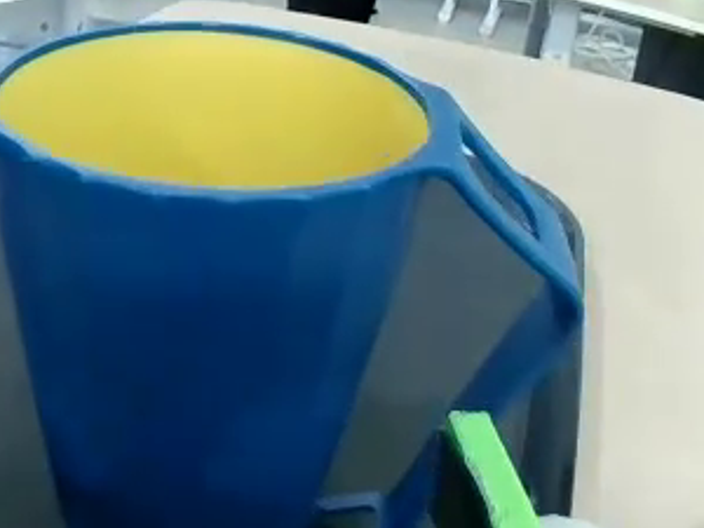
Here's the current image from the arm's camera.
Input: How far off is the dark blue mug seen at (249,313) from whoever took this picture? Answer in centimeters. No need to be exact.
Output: 12 centimeters
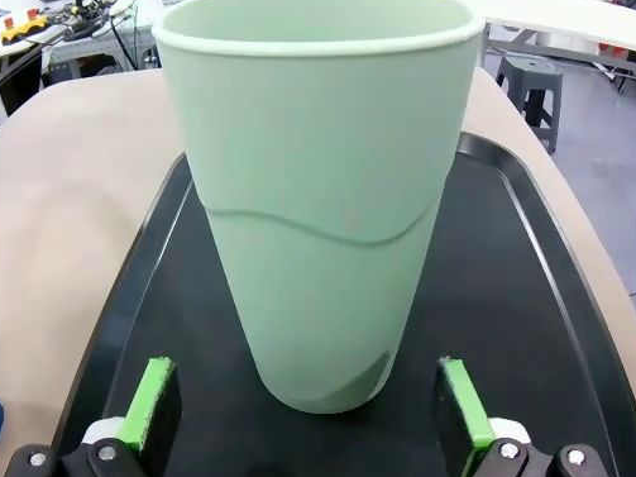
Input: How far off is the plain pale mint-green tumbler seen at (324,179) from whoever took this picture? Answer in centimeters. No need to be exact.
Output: 10 centimeters
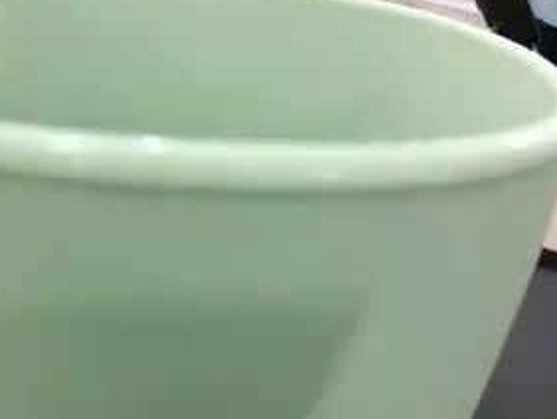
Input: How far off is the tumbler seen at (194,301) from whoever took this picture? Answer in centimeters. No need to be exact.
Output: 5 centimeters
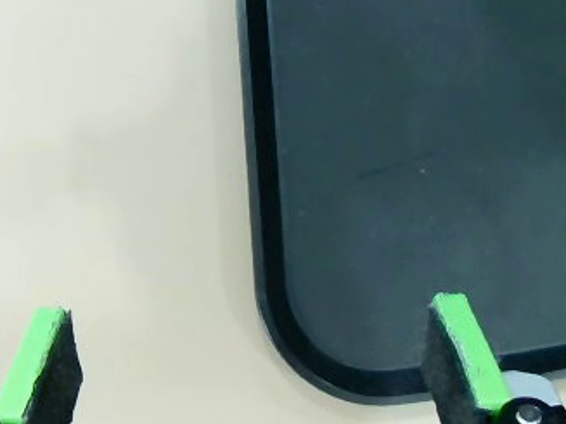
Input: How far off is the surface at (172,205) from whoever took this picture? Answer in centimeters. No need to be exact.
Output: 29 centimeters
